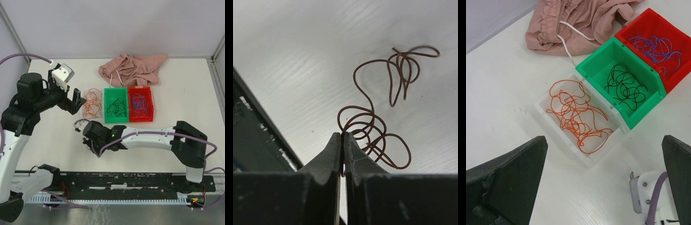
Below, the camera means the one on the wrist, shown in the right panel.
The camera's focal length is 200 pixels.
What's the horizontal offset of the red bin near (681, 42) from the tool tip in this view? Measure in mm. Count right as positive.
181
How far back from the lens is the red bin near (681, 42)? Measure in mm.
477
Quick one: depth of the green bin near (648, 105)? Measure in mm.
456
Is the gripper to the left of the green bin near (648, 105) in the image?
yep
